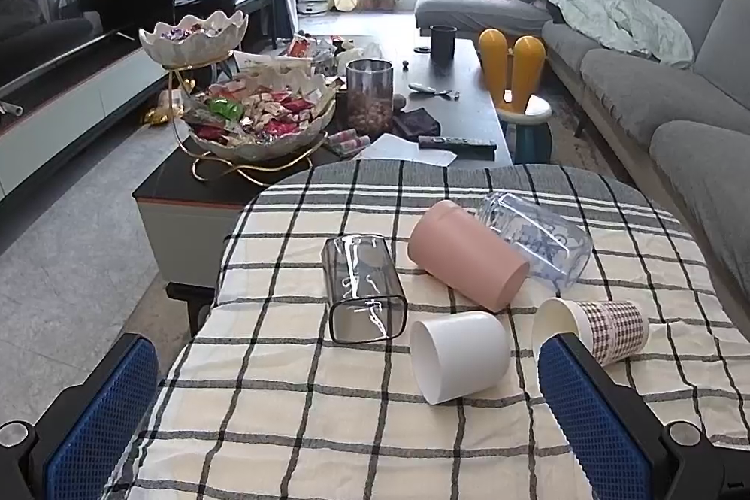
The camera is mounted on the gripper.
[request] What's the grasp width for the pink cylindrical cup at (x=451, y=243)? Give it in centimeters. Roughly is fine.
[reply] 7
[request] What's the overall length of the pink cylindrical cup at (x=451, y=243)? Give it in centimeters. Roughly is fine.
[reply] 12
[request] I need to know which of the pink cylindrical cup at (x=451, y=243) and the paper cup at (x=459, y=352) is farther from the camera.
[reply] pink cylindrical cup
